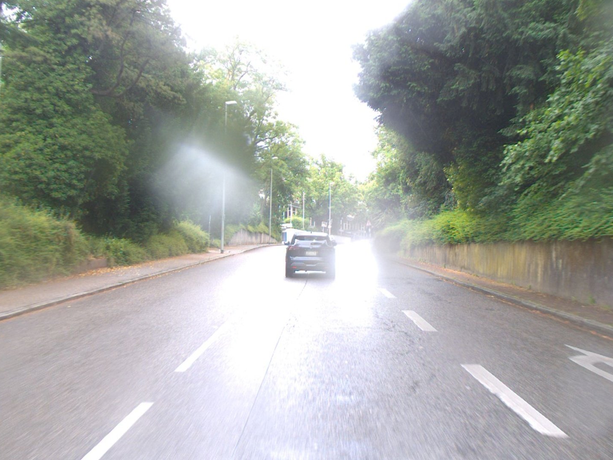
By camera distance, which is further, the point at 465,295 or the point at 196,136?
the point at 196,136

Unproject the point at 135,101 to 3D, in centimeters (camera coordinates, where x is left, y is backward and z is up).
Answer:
(772, -3141, 554)

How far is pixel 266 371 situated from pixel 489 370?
101 inches

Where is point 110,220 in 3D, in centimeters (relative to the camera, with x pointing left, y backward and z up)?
(896, -3191, 42)

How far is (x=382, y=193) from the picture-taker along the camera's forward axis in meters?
66.7

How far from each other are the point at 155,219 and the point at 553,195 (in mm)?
19982

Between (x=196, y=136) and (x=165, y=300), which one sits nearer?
(x=165, y=300)

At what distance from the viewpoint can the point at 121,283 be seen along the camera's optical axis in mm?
21009

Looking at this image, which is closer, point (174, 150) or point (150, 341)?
point (150, 341)

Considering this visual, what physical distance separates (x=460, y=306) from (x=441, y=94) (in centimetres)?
857

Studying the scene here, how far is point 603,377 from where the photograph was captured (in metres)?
7.55

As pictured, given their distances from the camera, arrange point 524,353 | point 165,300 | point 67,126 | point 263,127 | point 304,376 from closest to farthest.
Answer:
point 304,376 → point 524,353 → point 165,300 → point 67,126 → point 263,127

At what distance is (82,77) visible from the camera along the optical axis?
2497 cm

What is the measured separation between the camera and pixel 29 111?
2516cm

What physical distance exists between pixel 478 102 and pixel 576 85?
515 cm

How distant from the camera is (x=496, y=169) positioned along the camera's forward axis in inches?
871

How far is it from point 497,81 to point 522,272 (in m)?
6.01

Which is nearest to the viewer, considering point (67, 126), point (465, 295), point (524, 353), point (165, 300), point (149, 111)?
point (524, 353)

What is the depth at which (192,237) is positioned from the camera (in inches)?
1756

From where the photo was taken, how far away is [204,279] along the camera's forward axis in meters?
22.9

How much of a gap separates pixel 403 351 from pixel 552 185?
41.8 ft

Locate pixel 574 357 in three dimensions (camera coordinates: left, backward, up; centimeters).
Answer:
(-353, -889, -160)

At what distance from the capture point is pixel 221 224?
60477mm
